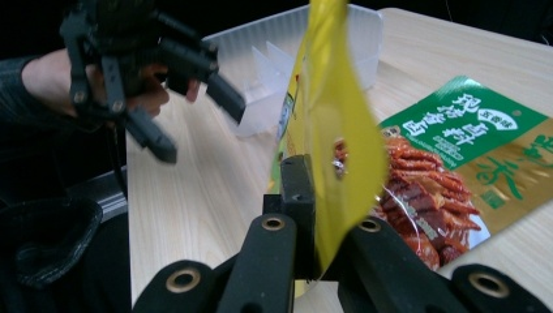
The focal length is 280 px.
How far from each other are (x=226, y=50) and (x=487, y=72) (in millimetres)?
363

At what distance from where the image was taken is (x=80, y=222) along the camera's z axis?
375mm

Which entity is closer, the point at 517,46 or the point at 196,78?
the point at 196,78

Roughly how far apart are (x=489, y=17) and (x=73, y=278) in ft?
5.060

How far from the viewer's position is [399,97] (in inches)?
14.64

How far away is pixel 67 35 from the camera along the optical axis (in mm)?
198

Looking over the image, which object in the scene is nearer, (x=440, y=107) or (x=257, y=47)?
(x=440, y=107)

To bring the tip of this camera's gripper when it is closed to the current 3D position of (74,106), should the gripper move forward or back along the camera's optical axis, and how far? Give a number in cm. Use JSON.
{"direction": "forward", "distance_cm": 6.8}

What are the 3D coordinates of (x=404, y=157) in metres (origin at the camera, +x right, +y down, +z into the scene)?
(0.126, 0.001, 0.278)

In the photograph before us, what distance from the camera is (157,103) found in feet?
0.842

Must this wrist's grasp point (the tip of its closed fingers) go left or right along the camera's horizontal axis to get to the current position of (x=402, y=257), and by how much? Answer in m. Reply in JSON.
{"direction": "right", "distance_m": 0.017}

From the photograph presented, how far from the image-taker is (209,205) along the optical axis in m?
0.287

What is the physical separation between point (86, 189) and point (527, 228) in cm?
135.0

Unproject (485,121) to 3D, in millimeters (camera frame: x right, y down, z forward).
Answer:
(224, -37, 301)

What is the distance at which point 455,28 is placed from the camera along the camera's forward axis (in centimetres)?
50.3

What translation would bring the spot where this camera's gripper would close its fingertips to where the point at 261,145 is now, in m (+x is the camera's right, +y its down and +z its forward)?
(-0.027, -0.020, 0.233)

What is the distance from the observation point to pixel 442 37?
0.485m

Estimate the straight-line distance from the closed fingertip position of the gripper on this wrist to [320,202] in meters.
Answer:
0.036

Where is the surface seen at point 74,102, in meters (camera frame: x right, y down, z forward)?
(-0.128, -0.034, 0.179)

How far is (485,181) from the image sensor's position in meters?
0.243

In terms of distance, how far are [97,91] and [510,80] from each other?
18.10 inches

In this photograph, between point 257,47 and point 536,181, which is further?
point 257,47

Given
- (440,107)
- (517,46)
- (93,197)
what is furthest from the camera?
(93,197)

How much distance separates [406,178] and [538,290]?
11.2cm

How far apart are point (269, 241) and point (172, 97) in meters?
0.471

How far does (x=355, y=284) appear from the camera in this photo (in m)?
0.069

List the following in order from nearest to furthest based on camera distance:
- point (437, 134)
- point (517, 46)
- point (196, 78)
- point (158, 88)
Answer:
point (196, 78) → point (158, 88) → point (437, 134) → point (517, 46)
